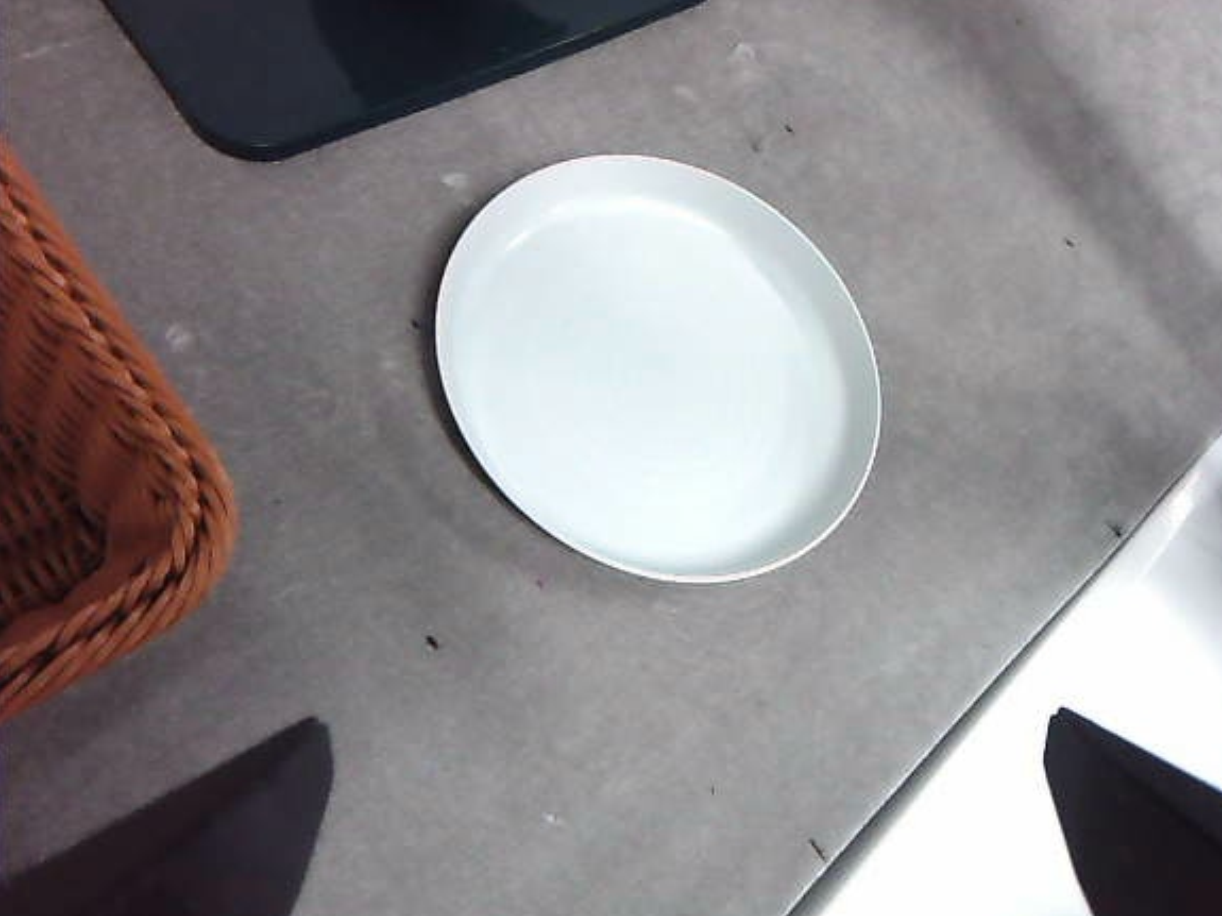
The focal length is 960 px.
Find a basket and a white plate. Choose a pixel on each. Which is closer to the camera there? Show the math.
Basket: at (115, 506), depth ≈ 28.7 cm
White plate: at (659, 372), depth ≈ 39.9 cm
Depths: 28.7 < 39.9
Answer: basket
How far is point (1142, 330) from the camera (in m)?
0.521
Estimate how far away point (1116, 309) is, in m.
0.519
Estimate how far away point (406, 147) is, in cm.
39.4
